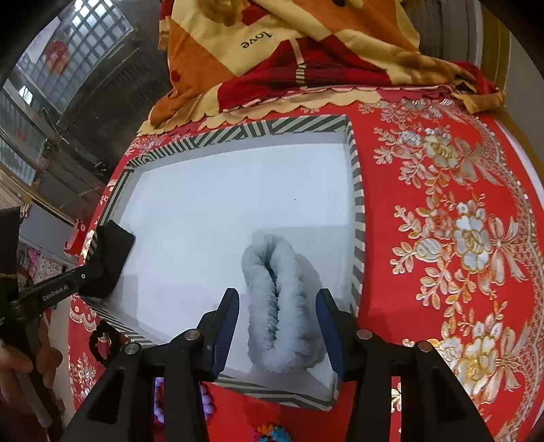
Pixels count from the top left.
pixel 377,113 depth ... 20 centimeters.
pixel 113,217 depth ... 25 centimeters.
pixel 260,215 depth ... 18 centimeters.
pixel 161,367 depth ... 6 centimeters.
